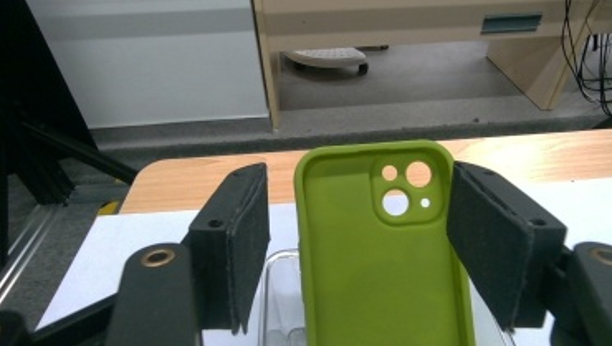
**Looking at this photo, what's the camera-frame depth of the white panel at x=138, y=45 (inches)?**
49.0 in

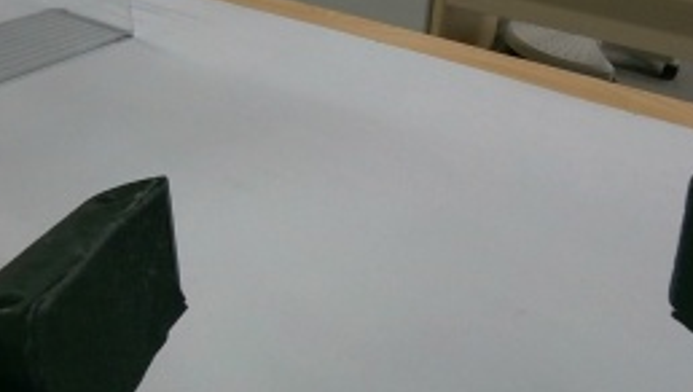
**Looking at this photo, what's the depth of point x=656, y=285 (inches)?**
10.0 in

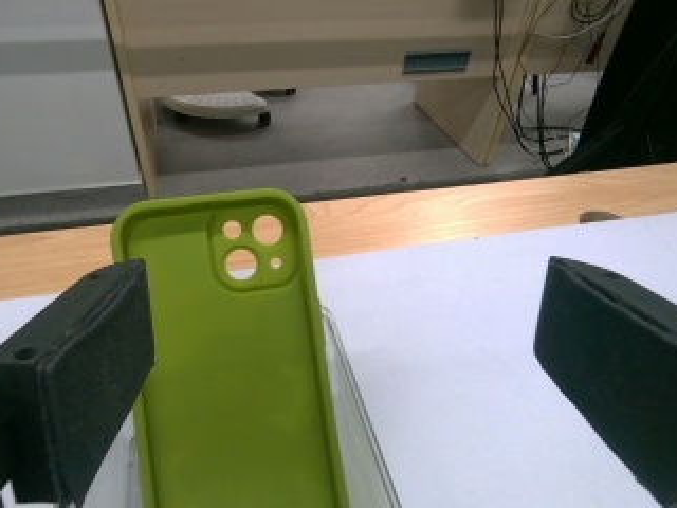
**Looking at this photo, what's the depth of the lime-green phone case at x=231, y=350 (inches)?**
7.1 in

